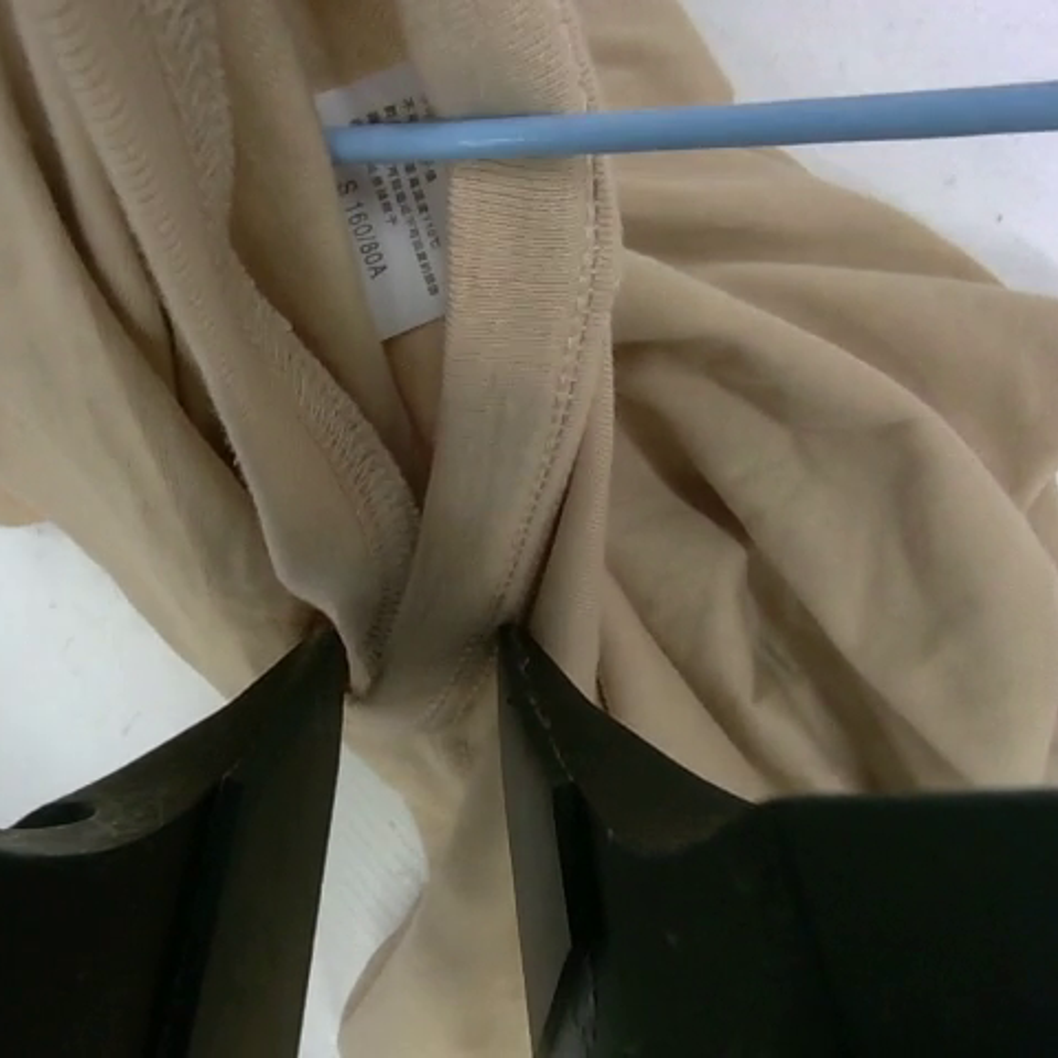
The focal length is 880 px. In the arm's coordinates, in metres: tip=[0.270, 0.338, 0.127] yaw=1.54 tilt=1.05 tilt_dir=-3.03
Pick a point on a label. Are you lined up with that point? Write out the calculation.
Label: at (391, 201)
Spot straight below the gripper: (419, 647)
Offset right in the picture ≈ 0.006 m, after correcting for the viewing angle (in raw pixels, the point is left of the landing spot)
Offset up in the picture ≈ 0.061 m
Picture right, in the arm's axes = (cos(yaw), sin(yaw)) = (cos(1.54), sin(1.54)) = (0.031, 1.000)
Picture up, in the arm's axes = (-sin(yaw), cos(yaw)) = (-1.000, 0.031)
Move = offset right × picture right + offset up × picture up = 0.006 × (0.031, 1.000) + 0.061 × (-1.000, 0.031) = (-0.061, 0.008) m
New position = tip + move = (0.270, 0.338) + (-0.061, 0.008) = (0.209, 0.346) m
Length of the move = √((-0.061)² + 0.008²) = 0.062 m
Lined up (within 0.02 m)? 0.062 ≥ 0.02, so no
